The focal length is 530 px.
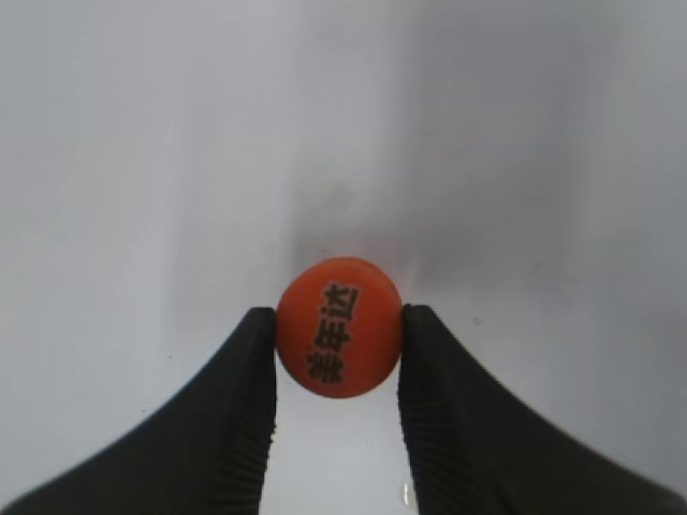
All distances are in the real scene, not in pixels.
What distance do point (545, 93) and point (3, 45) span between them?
0.163 metres

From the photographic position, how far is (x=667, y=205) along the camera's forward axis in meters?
0.141

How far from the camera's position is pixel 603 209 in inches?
5.65

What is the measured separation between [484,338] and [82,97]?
0.460ft

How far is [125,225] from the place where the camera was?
0.536ft

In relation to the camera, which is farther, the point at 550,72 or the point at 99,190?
the point at 99,190

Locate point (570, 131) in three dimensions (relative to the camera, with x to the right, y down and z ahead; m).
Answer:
(0.061, -0.029, 0.143)

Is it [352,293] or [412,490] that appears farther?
[412,490]

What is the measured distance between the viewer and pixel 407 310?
0.375 feet

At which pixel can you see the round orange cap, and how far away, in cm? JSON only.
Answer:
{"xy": [340, 341], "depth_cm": 11.1}

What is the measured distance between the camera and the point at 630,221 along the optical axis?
143 mm

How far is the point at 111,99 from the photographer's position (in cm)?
16.1

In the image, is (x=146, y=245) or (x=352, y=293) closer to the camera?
(x=352, y=293)

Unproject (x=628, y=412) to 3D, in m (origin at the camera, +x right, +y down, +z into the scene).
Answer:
(0.078, 0.048, 0.147)

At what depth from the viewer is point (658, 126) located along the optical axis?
140 mm

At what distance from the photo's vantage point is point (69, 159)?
0.539ft

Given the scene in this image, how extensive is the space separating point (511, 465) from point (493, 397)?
18mm

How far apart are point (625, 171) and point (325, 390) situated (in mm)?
98
